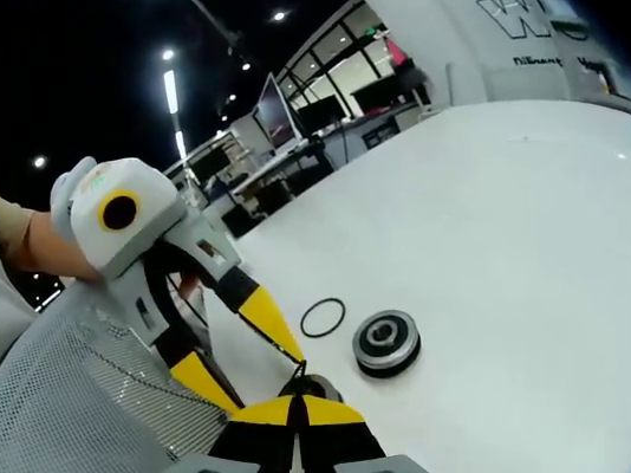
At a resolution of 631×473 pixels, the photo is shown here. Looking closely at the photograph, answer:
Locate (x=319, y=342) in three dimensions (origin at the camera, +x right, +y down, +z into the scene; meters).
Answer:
(0.004, 0.083, 0.185)

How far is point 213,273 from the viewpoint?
5.49 inches

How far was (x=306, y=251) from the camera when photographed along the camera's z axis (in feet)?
1.110

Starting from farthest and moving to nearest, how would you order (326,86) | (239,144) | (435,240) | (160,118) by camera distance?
(239,144) > (326,86) > (160,118) > (435,240)

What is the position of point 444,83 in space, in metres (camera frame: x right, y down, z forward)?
(1.130, -1.369, 1.668)

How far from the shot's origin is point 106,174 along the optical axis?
114mm

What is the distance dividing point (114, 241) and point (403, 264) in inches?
8.91

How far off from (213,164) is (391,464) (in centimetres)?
367.5

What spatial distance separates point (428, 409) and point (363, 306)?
0.105m

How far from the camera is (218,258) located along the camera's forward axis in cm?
14.7

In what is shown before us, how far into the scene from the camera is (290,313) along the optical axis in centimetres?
23.7

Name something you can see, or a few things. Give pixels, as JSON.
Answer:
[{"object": "white wall", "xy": [436, 43]}, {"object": "loose ring", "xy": [324, 317]}]

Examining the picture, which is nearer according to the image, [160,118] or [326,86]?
[160,118]

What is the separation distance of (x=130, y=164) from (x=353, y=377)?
19.8 centimetres

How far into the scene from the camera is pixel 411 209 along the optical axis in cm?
29.5

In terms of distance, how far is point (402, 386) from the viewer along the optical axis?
0.399 ft

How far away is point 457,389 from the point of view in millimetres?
101

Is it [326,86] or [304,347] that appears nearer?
[304,347]
